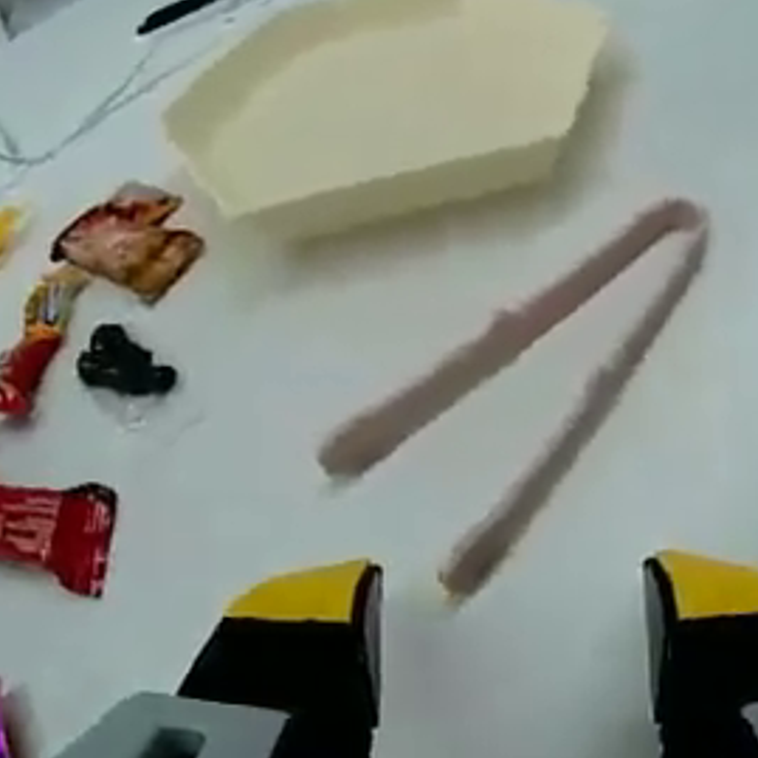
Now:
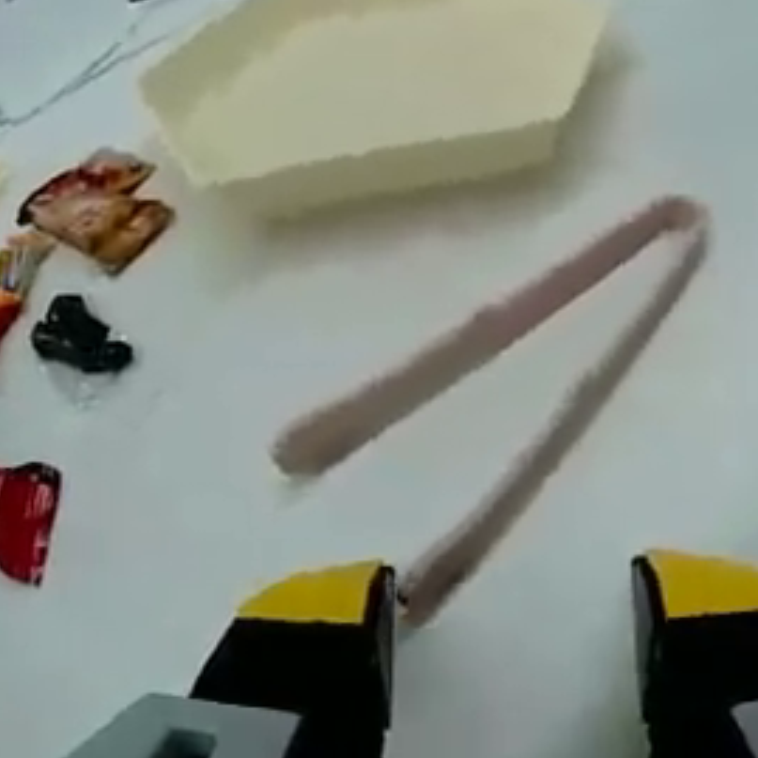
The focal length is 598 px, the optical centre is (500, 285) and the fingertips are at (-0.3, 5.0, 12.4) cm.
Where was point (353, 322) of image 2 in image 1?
[381, 335]
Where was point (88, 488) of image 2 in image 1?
[142, 505]
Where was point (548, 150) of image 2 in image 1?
[552, 165]
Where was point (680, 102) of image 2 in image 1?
[678, 109]
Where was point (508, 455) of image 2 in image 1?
[525, 458]
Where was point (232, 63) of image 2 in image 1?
[246, 93]
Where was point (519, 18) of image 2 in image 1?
[519, 34]
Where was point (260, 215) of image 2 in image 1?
[287, 240]
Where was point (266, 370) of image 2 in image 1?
[303, 384]
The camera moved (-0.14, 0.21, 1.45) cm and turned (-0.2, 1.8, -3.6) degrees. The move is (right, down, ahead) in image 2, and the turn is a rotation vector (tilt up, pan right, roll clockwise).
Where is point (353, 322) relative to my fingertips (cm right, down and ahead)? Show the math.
Same point in image 1: (381, 335)
Lens distortion: small
With the camera's turn undone = (381, 335) rotated by (0.2, -1.8, 3.6) degrees = (359, 325)
Shift in x = 359 - 353 = 6 px, too small to triangulate
Depth by eye ≈ 17.2 cm
Right of the camera = (x - centre x) · depth / focal length = (353 - 500) · 17.2 / 598 = -4.2 cm
Down from the camera = (y - centre y) · depth / focal length = (322 - 285) · 17.2 / 598 = 1.1 cm
From the fingertips = (right, down, depth) - fingertips = (-4.2, 1.1, 17.2) - (-0.3, 5.0, 12.4) = (-3.9, -3.9, 4.8) cm
Would the fingertips close on that exact spot? no
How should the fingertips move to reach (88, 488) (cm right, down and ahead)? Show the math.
Same point in image 1: (142, 505)
Lens distortion: too large to triangulate
Depth by eye ≈ 13.5 cm
Right of the camera ≈ -11.9 cm
Down from the camera ≈ 5.9 cm
From the fingertips = (right, down, depth) - fingertips = (-11.9, 5.9, 13.5) - (-0.3, 5.0, 12.4) = (-11.6, 0.9, 1.1) cm
Would the fingertips close on that exact spot? no
